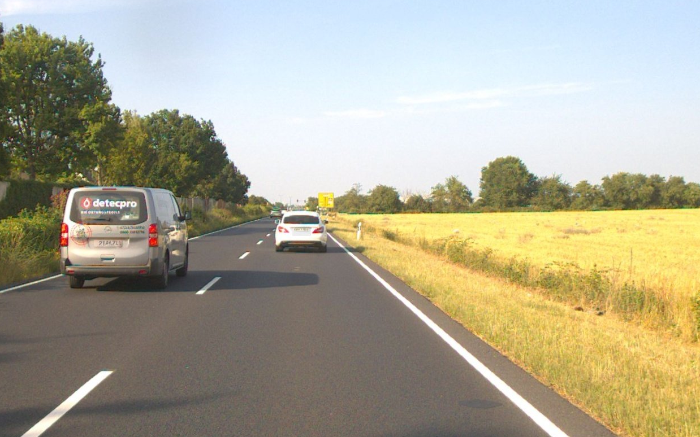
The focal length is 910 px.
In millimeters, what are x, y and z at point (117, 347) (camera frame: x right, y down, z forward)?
(-2615, 1383, 10206)

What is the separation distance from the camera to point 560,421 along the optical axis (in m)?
6.80

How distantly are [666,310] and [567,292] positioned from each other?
19.5ft

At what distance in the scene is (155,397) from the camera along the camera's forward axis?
24.4 ft

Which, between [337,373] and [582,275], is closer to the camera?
[337,373]

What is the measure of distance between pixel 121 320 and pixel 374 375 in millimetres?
5232

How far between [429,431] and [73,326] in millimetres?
6883

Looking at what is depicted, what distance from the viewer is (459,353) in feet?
32.8

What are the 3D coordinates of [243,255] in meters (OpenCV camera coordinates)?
(-3.51, 1.16, 30.00)

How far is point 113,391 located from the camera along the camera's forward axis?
777 centimetres

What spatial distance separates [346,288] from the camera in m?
18.1

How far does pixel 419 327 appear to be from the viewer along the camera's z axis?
12.2 metres

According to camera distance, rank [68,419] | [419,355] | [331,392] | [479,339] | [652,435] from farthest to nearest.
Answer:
[479,339], [419,355], [331,392], [68,419], [652,435]

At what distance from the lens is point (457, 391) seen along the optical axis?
25.6 feet

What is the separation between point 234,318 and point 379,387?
5270mm

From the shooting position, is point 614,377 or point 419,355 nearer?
point 614,377

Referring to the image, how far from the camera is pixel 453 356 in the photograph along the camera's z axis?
9.76 metres

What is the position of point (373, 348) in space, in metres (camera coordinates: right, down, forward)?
(0.26, 1.40, 10.36)

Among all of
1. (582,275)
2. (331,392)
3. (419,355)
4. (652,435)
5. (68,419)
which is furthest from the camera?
(582,275)

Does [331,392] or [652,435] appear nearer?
[652,435]

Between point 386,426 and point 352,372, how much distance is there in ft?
7.33

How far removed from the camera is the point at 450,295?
1585cm

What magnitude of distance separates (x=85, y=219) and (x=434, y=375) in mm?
8896
